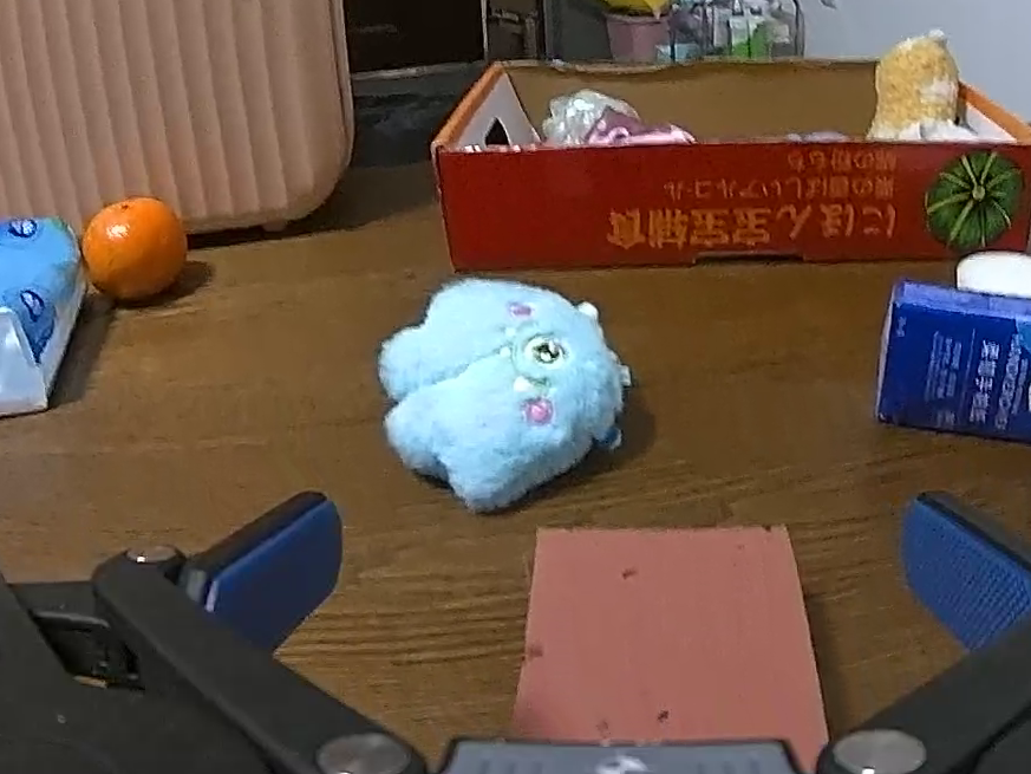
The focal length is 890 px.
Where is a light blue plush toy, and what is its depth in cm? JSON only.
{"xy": [504, 391], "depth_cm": 30.4}
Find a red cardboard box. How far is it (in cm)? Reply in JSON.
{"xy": [735, 209], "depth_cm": 46.2}
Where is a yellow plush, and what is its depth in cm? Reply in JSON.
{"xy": [917, 84], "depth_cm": 53.4}
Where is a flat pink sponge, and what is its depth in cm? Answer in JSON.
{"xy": [664, 629], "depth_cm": 20.8}
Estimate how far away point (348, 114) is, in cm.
55.9
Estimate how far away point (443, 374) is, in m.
0.32
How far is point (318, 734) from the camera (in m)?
0.06
